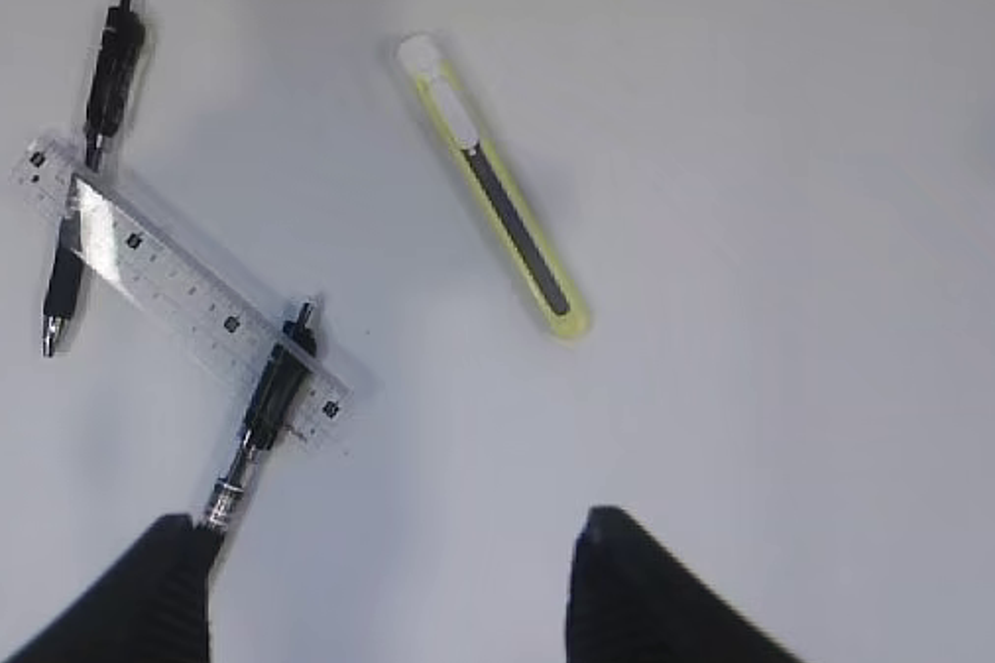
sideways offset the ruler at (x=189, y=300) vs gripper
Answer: Left 6.8 cm
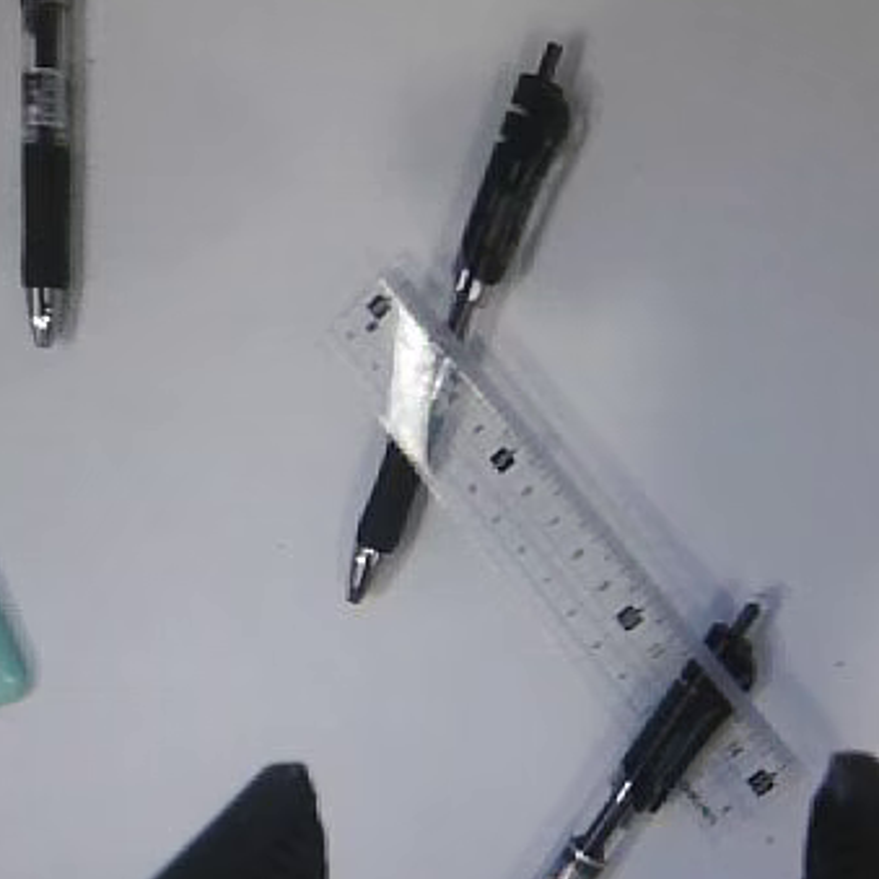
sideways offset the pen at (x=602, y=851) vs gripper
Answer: Right 1.4 cm
